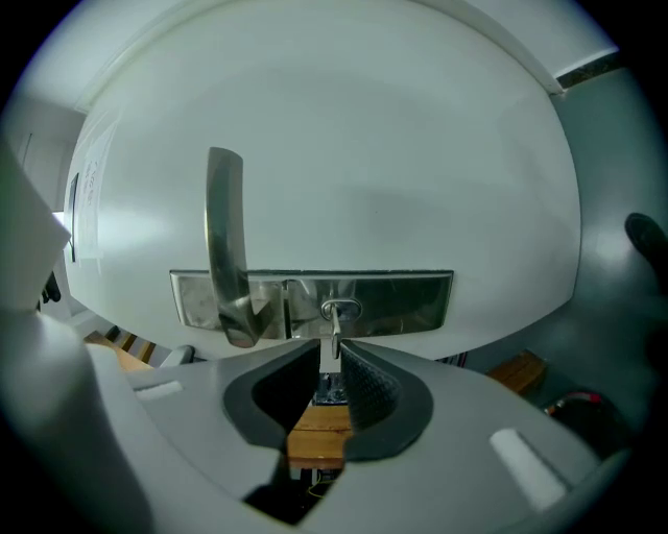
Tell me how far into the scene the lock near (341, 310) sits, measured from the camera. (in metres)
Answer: 0.149
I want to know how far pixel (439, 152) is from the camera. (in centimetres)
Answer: 13.2
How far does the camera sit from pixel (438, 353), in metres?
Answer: 0.178
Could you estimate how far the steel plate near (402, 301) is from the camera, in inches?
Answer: 6.0
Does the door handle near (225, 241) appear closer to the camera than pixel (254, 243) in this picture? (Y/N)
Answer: Y
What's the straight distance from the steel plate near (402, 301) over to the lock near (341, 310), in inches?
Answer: 2.5
